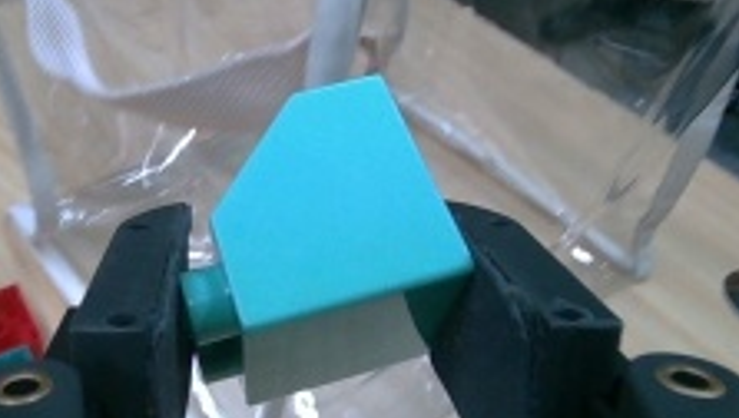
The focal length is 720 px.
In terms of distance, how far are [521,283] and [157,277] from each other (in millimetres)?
41

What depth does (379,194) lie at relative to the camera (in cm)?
8.9

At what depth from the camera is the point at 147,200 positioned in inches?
13.75

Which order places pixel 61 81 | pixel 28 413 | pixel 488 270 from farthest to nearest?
pixel 61 81, pixel 488 270, pixel 28 413

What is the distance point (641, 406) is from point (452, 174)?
0.350 metres

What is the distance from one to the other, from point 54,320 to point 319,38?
200 millimetres

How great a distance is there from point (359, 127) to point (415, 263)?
2.1 centimetres

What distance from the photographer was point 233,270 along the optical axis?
8.5cm

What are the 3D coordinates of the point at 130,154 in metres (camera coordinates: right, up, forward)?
(-0.127, 0.029, 0.370)

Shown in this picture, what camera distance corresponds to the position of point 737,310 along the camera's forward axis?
388mm

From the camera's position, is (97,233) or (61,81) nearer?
(61,81)

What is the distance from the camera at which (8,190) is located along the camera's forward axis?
1.115 feet

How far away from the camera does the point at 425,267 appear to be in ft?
0.279

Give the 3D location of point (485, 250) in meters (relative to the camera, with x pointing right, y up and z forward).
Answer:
(0.013, -0.005, 0.089)

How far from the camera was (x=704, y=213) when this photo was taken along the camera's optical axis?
439 mm

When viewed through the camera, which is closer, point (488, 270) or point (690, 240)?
point (488, 270)

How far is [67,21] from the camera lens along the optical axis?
0.243 metres
